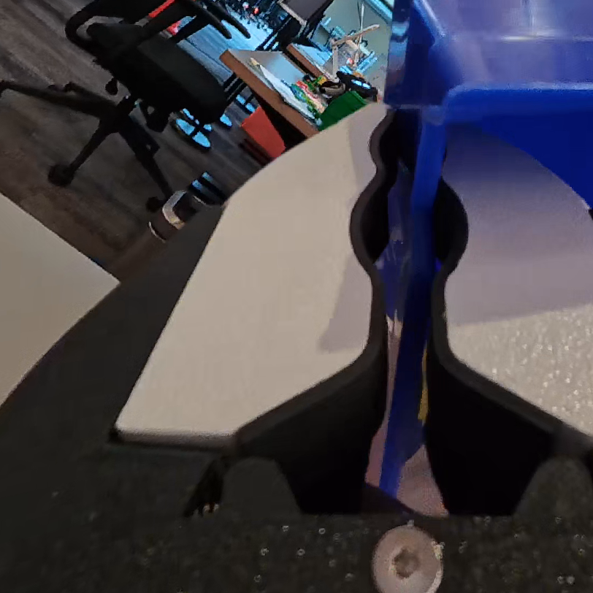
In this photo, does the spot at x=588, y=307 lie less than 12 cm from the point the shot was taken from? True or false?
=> true
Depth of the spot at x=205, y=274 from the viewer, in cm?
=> roughly 8.8 cm
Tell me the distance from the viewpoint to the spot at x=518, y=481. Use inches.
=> roughly 2.9 in
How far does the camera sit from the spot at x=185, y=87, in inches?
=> roughly 76.2 in
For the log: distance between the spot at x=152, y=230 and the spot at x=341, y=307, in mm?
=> roughly 1346 mm
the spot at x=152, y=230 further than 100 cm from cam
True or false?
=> true
